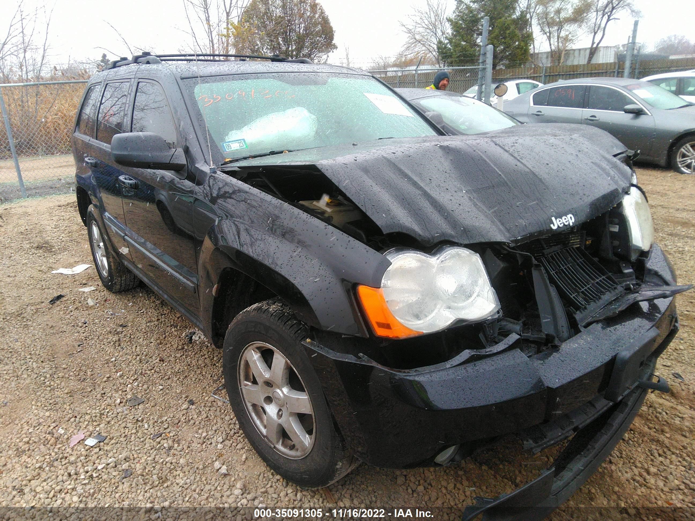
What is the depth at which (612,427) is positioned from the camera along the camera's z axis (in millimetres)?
1814

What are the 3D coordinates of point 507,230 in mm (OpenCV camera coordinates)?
(599, -114, 1790)

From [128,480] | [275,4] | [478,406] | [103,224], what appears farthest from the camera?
[275,4]

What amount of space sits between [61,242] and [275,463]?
5.30 metres

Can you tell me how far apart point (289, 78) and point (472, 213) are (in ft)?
5.44

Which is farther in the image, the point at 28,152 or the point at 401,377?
the point at 28,152

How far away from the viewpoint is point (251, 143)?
250 centimetres

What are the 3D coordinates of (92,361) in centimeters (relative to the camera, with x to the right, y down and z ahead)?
(-171, 68, 322)

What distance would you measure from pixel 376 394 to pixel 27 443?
6.66ft

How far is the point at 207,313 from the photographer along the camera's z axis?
7.70 feet

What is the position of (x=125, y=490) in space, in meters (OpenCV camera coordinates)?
(-0.98, 1.02, 2.12)

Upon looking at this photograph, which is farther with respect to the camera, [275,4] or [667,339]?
[275,4]

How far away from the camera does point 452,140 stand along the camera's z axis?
2.39 meters

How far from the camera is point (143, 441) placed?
243 cm

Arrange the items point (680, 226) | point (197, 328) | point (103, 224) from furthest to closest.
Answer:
point (680, 226), point (103, 224), point (197, 328)

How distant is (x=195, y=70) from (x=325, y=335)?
194 cm

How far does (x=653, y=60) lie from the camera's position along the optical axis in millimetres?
16109

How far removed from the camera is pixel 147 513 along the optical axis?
1994mm

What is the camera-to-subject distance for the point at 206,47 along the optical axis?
788cm

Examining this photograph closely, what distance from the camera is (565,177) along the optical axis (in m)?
2.11

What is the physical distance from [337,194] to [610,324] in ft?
3.88

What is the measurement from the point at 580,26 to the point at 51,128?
40363mm

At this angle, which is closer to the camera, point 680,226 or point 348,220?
point 348,220
